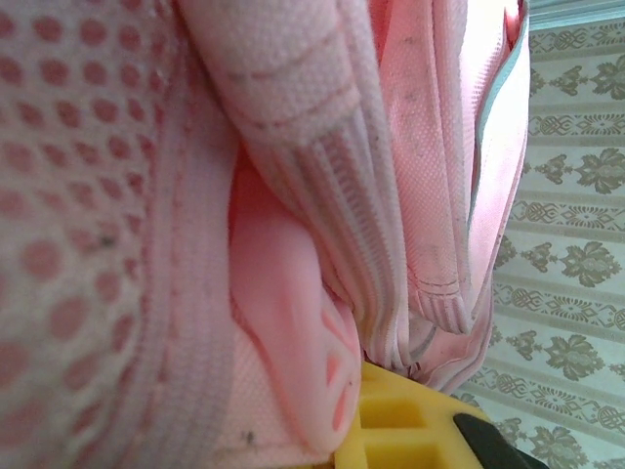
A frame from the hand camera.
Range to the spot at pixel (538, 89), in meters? Around 0.618 meters.
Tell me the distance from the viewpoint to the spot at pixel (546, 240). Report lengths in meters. Maybe 0.592 meters.
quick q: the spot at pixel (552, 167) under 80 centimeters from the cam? yes
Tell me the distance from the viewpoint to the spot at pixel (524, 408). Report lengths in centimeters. I'd estimate 58.9 centimeters.
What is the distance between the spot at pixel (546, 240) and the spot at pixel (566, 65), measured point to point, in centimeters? That's roughly 28.1 centimeters.
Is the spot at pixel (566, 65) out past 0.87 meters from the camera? no
